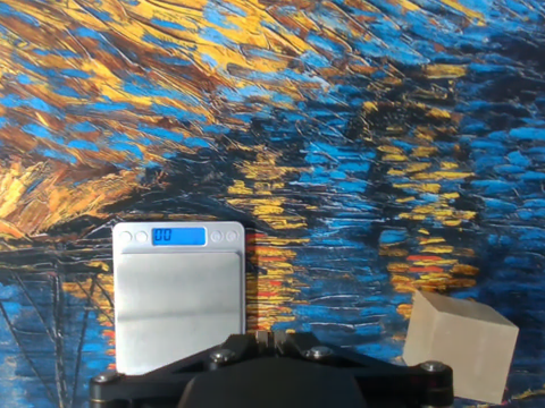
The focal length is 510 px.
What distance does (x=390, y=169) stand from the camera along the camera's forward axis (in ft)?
1.343

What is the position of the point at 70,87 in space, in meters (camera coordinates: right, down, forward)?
(-0.159, -0.092, 0.408)

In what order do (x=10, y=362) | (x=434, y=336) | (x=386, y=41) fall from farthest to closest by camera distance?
1. (x=10, y=362)
2. (x=386, y=41)
3. (x=434, y=336)

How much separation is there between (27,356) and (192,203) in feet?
0.612

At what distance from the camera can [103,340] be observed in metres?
0.427

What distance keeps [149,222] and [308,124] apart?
14.9cm

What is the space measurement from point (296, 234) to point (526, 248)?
0.185 metres

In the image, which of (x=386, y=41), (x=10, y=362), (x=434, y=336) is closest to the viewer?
(x=434, y=336)

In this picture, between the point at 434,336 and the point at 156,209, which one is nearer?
the point at 434,336

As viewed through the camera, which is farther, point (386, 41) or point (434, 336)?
point (386, 41)

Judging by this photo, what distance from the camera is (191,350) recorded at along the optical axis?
410 millimetres

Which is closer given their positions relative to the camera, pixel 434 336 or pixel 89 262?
pixel 434 336

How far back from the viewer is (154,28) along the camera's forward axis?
403 millimetres

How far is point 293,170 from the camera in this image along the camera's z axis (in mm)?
409

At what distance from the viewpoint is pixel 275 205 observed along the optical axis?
0.413 m

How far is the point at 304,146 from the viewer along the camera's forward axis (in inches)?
16.10

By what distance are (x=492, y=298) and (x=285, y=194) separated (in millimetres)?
188

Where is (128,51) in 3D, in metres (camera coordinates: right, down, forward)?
(-0.113, -0.120, 0.405)

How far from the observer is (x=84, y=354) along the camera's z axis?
0.428 meters

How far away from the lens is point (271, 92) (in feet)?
1.334

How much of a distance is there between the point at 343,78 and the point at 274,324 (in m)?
0.207

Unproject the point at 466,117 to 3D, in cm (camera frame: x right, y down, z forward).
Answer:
(15.3, -6.9, 40.4)

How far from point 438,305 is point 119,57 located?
1.019 feet
